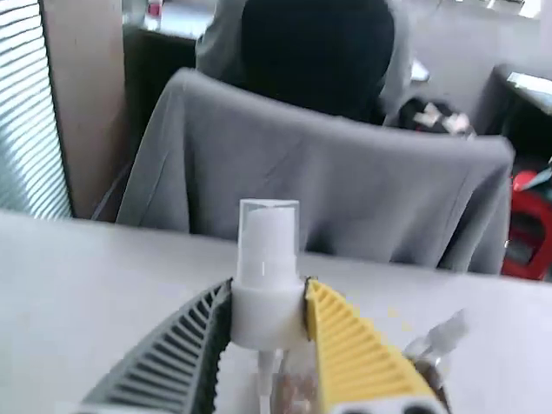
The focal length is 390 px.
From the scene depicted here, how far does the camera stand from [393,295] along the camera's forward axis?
21.04 inches

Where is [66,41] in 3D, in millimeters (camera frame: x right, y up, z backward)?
(-464, 367, -874)

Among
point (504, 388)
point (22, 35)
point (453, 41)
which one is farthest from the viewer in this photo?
point (453, 41)

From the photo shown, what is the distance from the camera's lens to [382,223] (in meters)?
0.578

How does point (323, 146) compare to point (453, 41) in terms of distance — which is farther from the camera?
point (453, 41)

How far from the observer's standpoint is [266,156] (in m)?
0.525

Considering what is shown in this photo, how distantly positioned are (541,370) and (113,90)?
4.045 feet

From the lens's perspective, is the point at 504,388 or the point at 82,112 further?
the point at 82,112

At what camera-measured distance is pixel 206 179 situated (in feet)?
1.837

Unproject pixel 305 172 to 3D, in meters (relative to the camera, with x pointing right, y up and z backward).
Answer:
(0.040, 0.047, -0.534)

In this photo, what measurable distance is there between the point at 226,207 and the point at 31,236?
0.864ft

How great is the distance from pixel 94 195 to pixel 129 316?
890mm

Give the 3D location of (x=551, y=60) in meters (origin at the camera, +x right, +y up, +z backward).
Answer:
(1.473, 0.783, -2.083)

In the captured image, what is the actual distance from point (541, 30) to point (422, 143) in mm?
2082

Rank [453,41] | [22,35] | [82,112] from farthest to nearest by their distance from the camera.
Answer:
1. [453,41]
2. [82,112]
3. [22,35]

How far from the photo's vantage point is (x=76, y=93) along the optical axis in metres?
0.982

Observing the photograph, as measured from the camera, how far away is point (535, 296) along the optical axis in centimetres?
57.0

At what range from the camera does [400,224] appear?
0.580 meters

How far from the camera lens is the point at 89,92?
105.7 cm

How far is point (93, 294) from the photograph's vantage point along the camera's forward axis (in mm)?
468

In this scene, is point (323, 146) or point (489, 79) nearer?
point (323, 146)

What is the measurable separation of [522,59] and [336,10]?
1.886 m

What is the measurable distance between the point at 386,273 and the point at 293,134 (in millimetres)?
243
